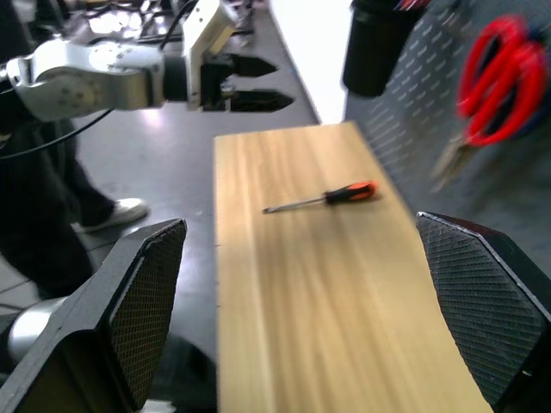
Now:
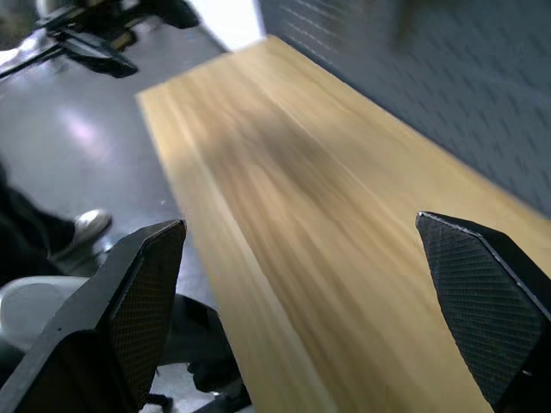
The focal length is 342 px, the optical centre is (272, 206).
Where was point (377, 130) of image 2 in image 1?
[418, 266]
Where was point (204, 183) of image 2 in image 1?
[245, 256]
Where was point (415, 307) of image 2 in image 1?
out of view
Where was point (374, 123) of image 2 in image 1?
[417, 257]
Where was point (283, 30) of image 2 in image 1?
[363, 121]
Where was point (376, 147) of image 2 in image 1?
[411, 284]
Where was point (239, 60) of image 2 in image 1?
[313, 135]
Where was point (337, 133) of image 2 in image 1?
[379, 254]
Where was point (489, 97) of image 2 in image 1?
hidden
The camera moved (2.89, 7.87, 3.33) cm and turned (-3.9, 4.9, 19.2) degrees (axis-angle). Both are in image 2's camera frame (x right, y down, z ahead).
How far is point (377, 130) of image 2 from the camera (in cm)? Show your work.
Match in image 1: (418, 266)
Lens distortion: small
Without the rotation = (418, 266) rotated by (3.9, -4.9, -19.2) degrees = (392, 197)
Parallax in y = 197 − 130 = 67 px
Pixels from centre = 197 − 206 = -9 px
Depth = (focal length × move down − pixels from centre × move ahead) / parallax = (342 × 7.87 − (-9) × 3.33) / 67 = (2691.54 − (-29.97)) / 67 = 2721.51 / 67 = 40.6 cm
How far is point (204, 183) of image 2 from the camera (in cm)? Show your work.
Match in image 1: (245, 256)
Lens distortion: small
Without the rotation = (245, 256) rotated by (3.9, -4.9, -19.2) degrees = (230, 244)
Parallax in y = 244 − 183 = 61 px
Pixels from centre = 244 − 206 = 38 px
Depth = (focal length × move down − pixels from centre × move ahead) / parallax = (342 × 7.87 − 38 × 3.33) / 61 = (2691.54 − 126.54) / 61 = 2565 / 61 = 42.0 cm
